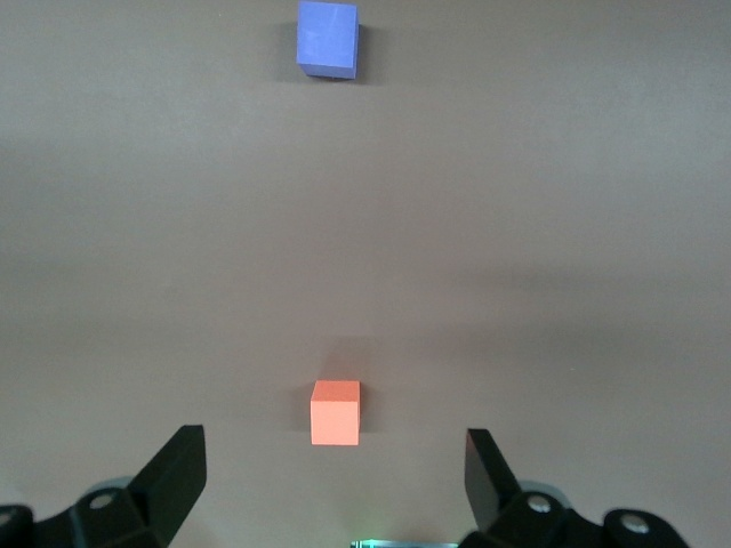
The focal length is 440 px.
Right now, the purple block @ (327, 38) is 42.4 cm from the gripper tips.
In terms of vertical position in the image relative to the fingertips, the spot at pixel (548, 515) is further down.
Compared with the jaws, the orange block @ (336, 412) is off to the left.
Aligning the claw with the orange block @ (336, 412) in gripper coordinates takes 2.7 cm left and 16.3 cm down.
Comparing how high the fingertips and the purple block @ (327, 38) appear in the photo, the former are lower.
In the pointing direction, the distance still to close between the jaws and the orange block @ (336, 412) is 38.9 cm.
